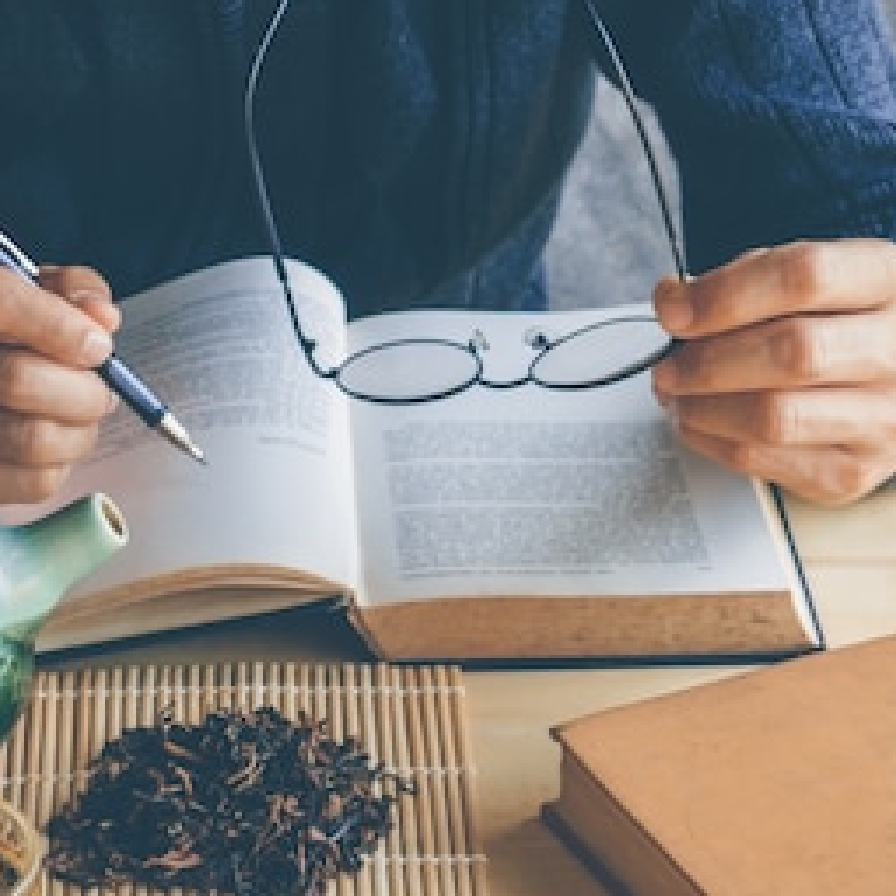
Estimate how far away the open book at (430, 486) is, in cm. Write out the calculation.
Endpoints: (47, 505), (788, 530)
Actual span ≈ 36.3 cm
Span in pixels = √((788 − 47)² + (530 − 505)²) = 741 px
Focal length ≈ 2240 px
Distance = focal length × actual span ÷ span in pixels = 2240 × 36.3 ÷ 741 = 109.7 cm
